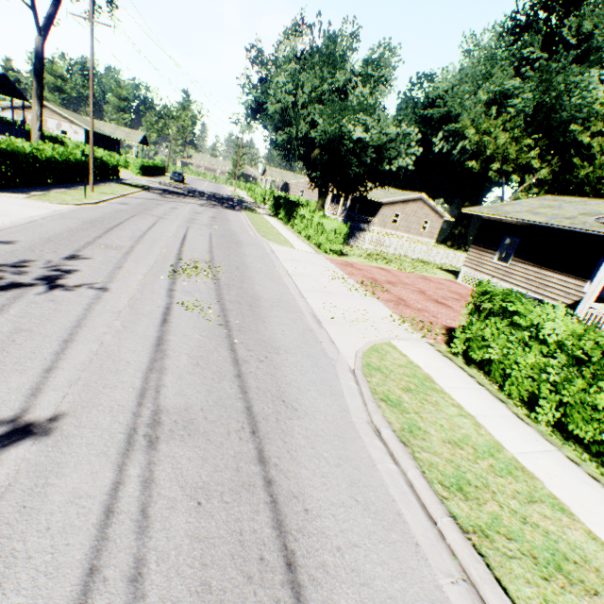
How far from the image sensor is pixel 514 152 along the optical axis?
4134cm

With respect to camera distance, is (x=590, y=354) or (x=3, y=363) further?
(x=590, y=354)

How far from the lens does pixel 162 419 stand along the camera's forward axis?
397 cm

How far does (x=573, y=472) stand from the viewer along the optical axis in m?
4.77

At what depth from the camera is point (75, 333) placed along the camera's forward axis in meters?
5.23

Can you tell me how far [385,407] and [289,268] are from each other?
28.2 ft

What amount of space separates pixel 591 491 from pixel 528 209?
57.8ft

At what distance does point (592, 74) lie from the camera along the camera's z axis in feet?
116

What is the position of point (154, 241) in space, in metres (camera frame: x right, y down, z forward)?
(-5.91, -2.44, 12.09)

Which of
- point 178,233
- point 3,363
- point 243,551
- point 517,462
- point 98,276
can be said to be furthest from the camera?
point 178,233

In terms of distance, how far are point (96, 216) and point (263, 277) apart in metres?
8.90

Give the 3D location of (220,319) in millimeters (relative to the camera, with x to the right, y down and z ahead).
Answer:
(-1899, 406, 7023)

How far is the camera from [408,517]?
351 cm

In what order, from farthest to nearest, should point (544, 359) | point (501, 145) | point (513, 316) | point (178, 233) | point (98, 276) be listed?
point (501, 145) > point (178, 233) > point (98, 276) > point (513, 316) > point (544, 359)

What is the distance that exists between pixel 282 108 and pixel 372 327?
17.0 meters

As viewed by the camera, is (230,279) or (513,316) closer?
(513,316)

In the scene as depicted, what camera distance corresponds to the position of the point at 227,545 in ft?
9.21

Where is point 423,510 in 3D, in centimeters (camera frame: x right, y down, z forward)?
(147, 251, 365)

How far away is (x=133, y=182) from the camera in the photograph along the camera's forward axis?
3092cm

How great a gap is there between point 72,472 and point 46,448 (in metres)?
0.46

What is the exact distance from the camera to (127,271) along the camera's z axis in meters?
8.45

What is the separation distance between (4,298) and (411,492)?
25.3 ft
